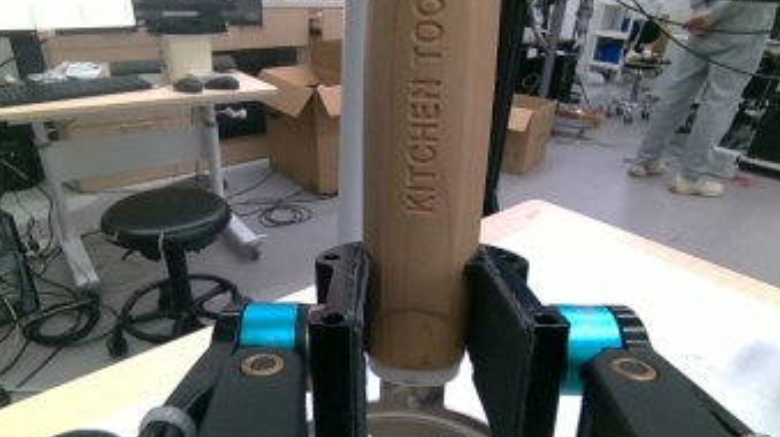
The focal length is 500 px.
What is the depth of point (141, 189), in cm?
234.1
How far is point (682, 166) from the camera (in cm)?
261.8
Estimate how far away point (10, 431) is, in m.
0.412
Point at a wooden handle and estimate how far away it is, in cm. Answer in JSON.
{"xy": [431, 60], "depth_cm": 8.5}
